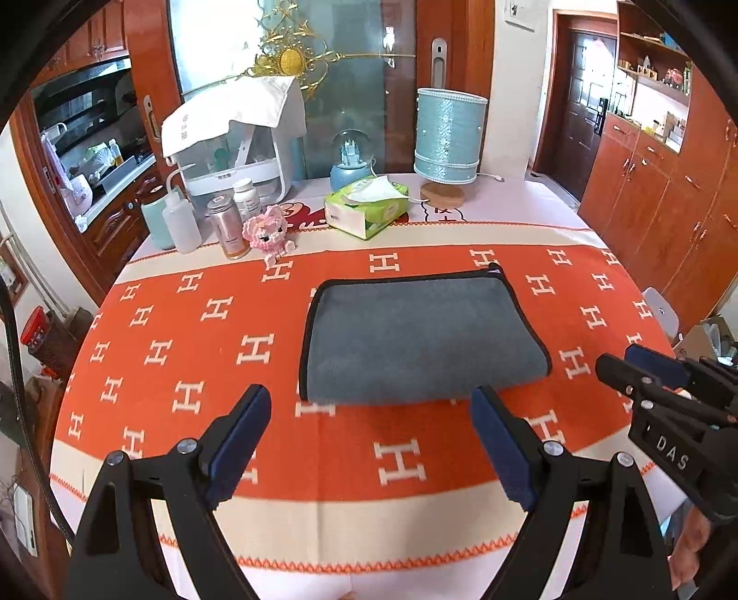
Which of pixel x=265, y=116 and the counter near x=284, y=531 is the camera farther from?

Pixel x=265, y=116.

From the camera, how far is pixel x=173, y=289? (Unit: mm)

Approximately 432 mm.

Tell me how far into the scene pixel x=604, y=261 sits, measured from the camera. (Unit: mm)

Approximately 452 mm.

